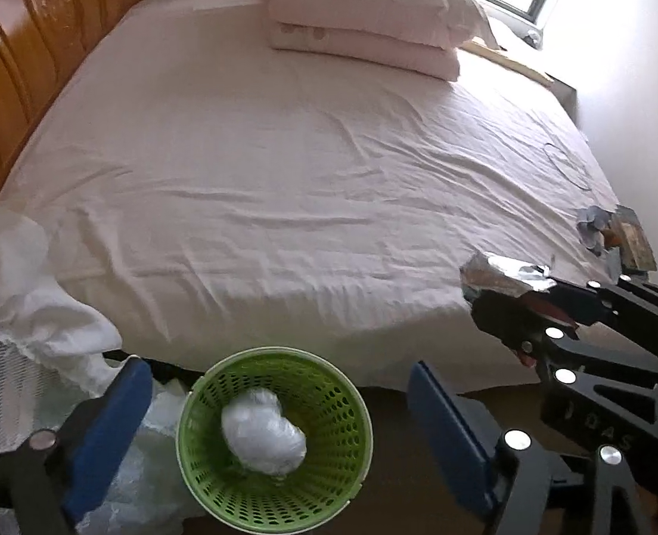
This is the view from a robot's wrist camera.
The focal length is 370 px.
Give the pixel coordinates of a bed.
(286, 170)
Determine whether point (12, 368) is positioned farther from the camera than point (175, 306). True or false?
false
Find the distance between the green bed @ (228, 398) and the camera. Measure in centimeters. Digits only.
not in view
